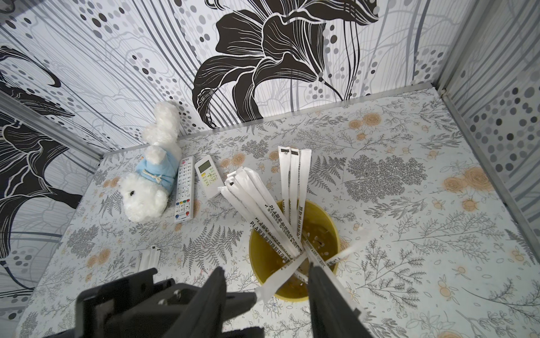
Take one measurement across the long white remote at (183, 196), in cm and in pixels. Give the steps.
Actual size ≈ 17.5 cm
Edges: (183, 220), (185, 158)
Size in the image = √((185 - 183)² + (220 - 158)²) = 62 px
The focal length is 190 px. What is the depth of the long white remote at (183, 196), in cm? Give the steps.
Distance = focal length · actual size / size in the image = 190 · 17.5 / 62 = 53.6 cm
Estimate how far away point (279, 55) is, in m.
0.45
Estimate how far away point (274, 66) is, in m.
0.47
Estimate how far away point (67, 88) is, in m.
0.54
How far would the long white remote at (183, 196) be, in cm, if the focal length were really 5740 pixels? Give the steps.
Distance = focal length · actual size / size in the image = 5740 · 17.5 / 62 = 1620.2 cm
